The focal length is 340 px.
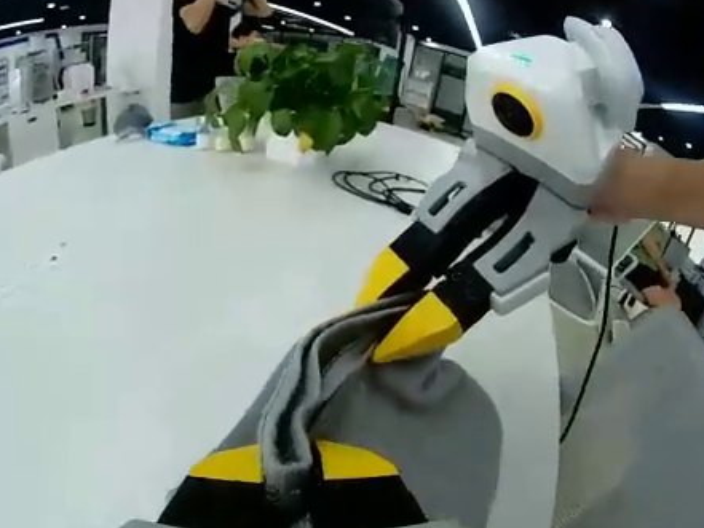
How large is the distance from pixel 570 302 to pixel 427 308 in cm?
128.8

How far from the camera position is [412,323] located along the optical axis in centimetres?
16.1

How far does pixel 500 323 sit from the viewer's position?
39.9 centimetres

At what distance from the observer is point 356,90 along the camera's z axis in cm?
62.1

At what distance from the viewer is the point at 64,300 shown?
0.828ft

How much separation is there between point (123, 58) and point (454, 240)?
381.4 centimetres

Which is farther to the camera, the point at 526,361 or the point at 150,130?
the point at 150,130

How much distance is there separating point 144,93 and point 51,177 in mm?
2711

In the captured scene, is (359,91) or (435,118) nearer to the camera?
(359,91)

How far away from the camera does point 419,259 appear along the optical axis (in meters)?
0.175

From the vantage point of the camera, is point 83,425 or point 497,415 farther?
point 497,415

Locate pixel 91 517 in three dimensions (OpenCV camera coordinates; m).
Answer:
(-0.152, 0.153, 0.114)

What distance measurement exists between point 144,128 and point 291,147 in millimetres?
478

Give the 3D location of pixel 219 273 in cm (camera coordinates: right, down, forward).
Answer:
(-14.5, 0.9, 35.1)

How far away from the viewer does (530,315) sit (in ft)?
1.425

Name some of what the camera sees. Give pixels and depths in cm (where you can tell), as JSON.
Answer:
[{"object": "person", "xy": [214, 15]}, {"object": "white table", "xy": [47, 318], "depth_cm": 22.6}, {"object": "leafy plant", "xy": [302, 86], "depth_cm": 58.0}, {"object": "grey towel", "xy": [423, 420], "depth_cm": 23.9}]

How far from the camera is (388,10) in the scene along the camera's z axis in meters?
1.571

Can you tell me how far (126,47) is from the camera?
2.318m
